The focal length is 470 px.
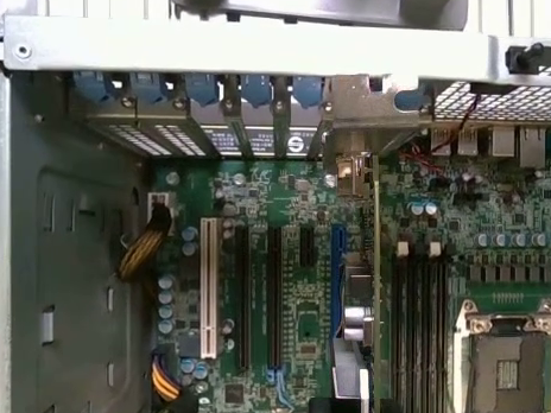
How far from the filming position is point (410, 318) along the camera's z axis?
11.67 inches

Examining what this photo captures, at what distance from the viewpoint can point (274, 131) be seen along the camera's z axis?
226 mm

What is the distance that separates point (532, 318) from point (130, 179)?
271 millimetres

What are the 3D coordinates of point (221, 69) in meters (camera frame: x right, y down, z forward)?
(-0.017, -0.044, 0.153)

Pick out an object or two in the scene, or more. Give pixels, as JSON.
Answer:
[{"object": "gpu", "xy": [354, 298]}]

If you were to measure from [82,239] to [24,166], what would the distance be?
0.055 meters

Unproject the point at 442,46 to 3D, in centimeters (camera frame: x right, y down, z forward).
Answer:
(5.5, -5.3, 15.3)

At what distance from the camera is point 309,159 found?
1.002ft

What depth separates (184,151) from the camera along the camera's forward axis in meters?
0.280

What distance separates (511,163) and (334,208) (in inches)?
4.60

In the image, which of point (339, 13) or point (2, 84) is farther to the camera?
point (339, 13)

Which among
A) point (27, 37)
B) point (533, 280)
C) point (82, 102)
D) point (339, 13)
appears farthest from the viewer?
point (339, 13)

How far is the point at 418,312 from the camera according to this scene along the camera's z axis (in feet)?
0.973

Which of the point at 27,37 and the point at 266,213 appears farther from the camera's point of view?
the point at 266,213

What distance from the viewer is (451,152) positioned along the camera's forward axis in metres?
0.293

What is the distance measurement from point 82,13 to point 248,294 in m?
0.220

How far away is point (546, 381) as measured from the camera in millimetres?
296

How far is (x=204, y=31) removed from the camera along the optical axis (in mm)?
153
